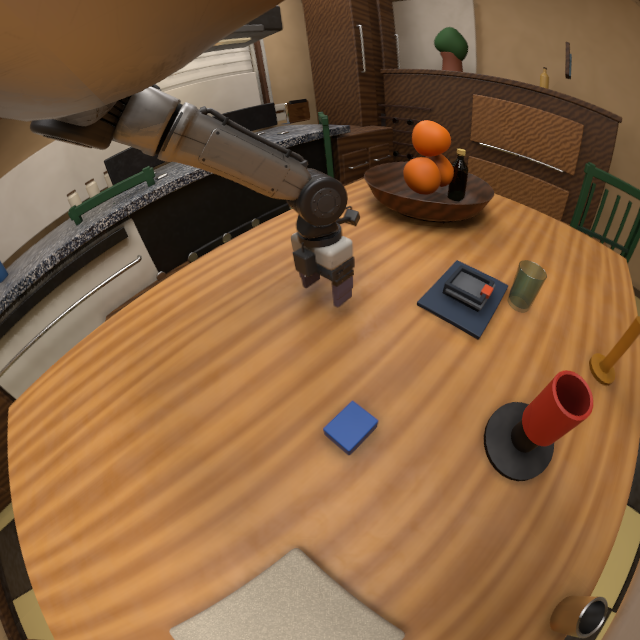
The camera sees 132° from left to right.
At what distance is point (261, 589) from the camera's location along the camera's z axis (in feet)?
0.636

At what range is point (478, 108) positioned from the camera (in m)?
1.276

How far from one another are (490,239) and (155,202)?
4.061 feet

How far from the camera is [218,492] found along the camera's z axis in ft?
0.955

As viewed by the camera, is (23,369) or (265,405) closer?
(265,405)

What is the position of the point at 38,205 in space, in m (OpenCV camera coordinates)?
(-1.882, -0.766, 1.052)

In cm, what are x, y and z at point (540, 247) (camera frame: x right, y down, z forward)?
(61.4, -20.2, 58.5)

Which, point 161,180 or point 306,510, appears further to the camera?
point 161,180

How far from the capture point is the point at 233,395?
15.47 inches

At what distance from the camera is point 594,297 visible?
0.437m

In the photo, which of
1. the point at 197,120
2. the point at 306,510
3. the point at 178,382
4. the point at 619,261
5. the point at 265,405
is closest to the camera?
the point at 197,120

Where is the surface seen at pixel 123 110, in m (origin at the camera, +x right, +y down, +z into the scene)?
(-0.192, -0.205, 0.167)

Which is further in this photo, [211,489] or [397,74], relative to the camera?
[397,74]

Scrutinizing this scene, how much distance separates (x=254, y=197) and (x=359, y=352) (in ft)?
3.907

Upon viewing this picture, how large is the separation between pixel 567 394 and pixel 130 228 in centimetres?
138.3

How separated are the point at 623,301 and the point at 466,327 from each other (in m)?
0.555

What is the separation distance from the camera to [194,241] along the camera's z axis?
1.202 meters

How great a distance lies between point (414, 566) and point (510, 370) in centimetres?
31.5

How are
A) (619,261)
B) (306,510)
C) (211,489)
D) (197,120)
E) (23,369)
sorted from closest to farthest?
1. (197,120)
2. (306,510)
3. (211,489)
4. (619,261)
5. (23,369)

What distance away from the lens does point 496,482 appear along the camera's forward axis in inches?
10.09

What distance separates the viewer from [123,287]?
3.391 ft

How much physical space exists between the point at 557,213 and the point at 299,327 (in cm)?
198.2

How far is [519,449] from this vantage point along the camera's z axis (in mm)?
263
